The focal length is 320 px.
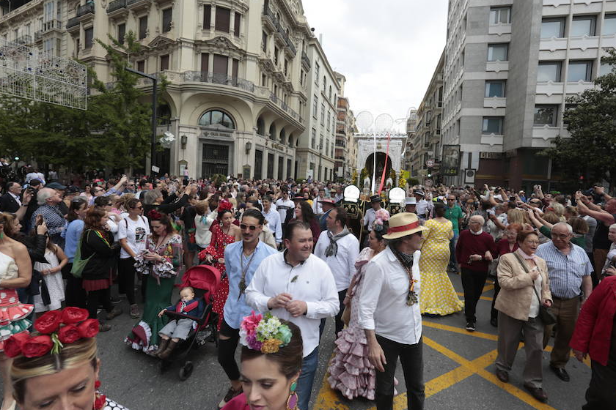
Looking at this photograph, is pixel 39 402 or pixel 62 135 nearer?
pixel 39 402

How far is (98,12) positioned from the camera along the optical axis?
91.0 ft

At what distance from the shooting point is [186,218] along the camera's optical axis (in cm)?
707

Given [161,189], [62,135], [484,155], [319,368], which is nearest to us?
[319,368]

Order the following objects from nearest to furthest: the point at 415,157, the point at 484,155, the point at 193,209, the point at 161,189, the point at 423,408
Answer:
the point at 423,408 < the point at 193,209 < the point at 161,189 < the point at 484,155 < the point at 415,157

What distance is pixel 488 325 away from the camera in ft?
17.5

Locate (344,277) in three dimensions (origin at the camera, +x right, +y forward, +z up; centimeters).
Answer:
(48, 418, -96)

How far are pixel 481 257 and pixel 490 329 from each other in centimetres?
124

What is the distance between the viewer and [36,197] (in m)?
6.21

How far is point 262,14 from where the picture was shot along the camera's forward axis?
27.1 metres

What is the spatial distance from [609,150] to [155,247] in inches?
993

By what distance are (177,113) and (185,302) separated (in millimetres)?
24236

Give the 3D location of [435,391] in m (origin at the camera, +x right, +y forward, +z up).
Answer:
(1.41, 3.48, -2.06)

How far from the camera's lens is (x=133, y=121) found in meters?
17.4

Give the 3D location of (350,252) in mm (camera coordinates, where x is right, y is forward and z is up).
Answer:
(563, 4150, -631)

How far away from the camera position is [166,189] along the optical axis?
1116 centimetres

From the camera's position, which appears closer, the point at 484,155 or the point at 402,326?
the point at 402,326

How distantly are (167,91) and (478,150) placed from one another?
27.0 metres

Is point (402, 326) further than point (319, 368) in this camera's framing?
No

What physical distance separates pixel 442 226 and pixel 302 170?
38.3 m

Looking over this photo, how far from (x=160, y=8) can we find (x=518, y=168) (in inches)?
1240

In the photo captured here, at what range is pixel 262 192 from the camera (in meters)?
12.6

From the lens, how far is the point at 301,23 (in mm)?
36343
